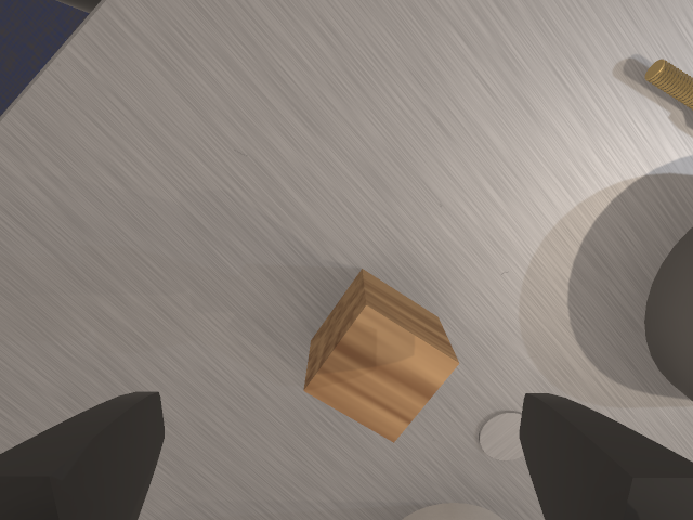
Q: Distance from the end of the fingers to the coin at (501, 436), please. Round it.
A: 12 cm
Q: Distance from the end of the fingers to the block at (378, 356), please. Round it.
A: 4 cm
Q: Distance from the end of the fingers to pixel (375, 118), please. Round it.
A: 10 cm
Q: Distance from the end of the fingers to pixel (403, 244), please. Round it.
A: 8 cm
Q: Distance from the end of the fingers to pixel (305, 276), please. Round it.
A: 8 cm
